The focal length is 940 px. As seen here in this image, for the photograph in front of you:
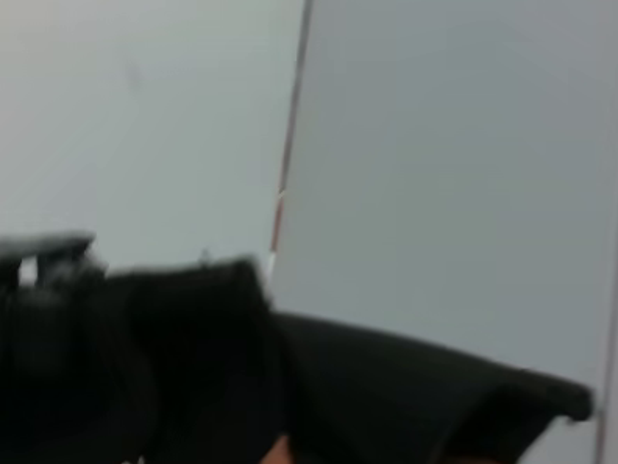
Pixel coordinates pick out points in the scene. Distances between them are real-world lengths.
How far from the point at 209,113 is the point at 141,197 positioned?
4.03 inches

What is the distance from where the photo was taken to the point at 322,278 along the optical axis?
844mm

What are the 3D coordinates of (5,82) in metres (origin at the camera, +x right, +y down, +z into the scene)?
(-0.249, -0.123, 0.774)

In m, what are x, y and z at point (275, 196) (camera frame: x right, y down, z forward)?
(-0.032, -0.035, 0.912)

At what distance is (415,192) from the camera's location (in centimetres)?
74.8

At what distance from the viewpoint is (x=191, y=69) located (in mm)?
858

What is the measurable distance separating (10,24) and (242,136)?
0.755 feet

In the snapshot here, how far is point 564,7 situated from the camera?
2.091 ft

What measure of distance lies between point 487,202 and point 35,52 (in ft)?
1.292

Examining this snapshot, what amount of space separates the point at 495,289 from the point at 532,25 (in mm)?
187

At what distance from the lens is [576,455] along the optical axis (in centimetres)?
57.8

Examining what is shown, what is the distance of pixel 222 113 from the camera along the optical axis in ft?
2.871

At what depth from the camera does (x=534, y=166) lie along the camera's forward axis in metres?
0.646

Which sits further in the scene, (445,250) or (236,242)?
(236,242)

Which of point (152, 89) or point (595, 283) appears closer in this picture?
point (595, 283)

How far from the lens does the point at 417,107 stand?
0.756 metres

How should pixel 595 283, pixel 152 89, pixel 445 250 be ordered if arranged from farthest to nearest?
pixel 152 89 > pixel 445 250 > pixel 595 283
